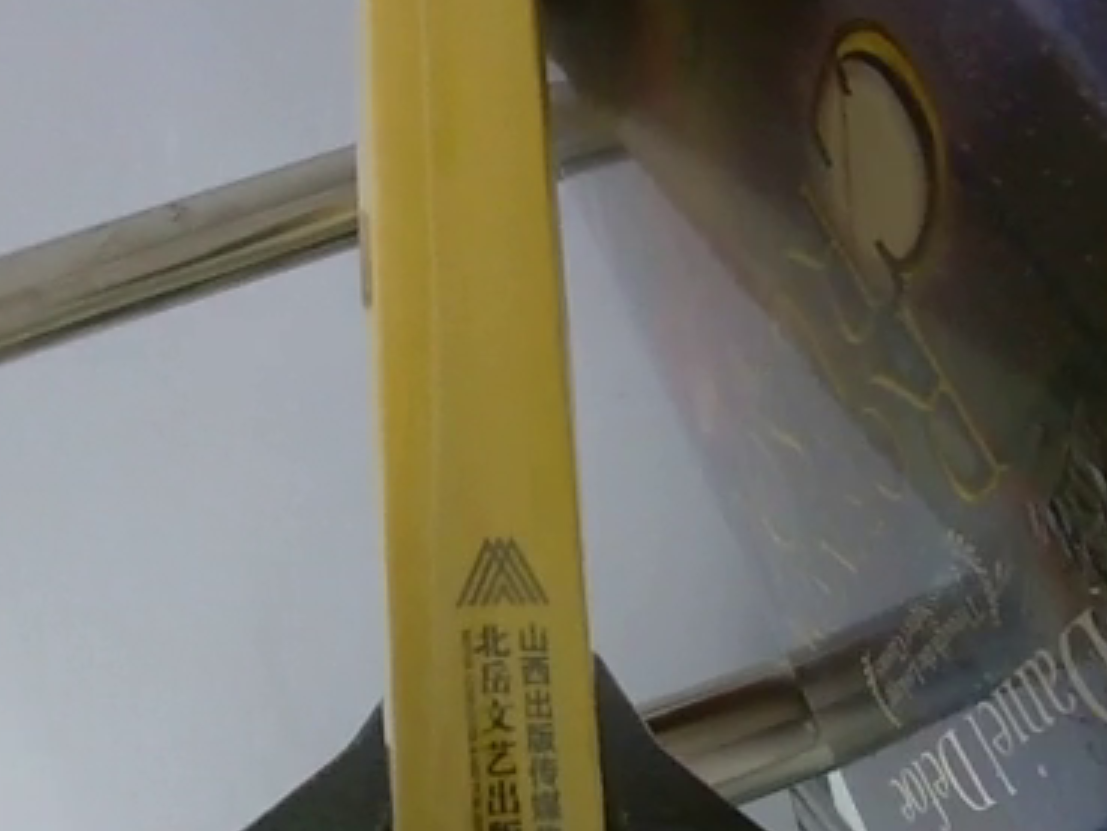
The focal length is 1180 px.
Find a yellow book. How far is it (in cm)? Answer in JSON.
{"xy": [490, 664], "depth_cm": 8.4}
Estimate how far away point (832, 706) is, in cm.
19.7
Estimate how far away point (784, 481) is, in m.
0.182
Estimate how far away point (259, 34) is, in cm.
55.6
